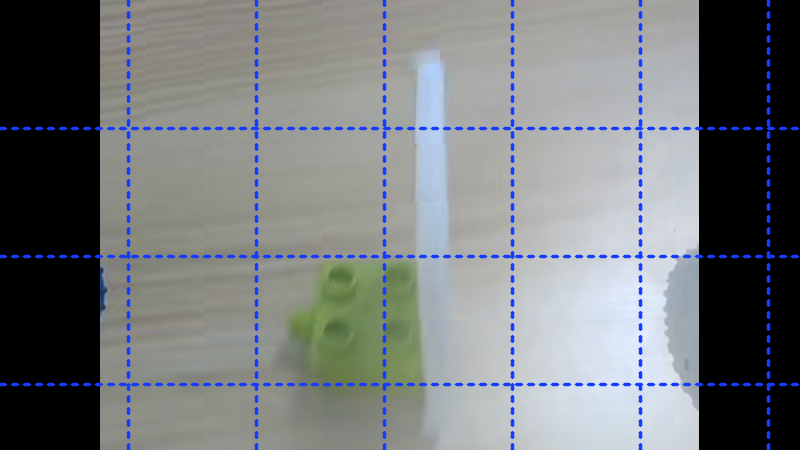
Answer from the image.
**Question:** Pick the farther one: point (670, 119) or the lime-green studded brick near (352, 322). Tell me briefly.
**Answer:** Point (670, 119), by depth.

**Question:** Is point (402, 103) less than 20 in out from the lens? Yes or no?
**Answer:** yes

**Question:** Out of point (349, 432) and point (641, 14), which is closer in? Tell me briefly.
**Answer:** Point (349, 432), I think.

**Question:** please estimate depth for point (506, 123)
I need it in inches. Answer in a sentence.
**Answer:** I'd say 10 in.

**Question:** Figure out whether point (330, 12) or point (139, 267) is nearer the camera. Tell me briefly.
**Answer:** point (139, 267)

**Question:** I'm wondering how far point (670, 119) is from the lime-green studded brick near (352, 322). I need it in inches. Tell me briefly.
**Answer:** Around 5 in, point to point.

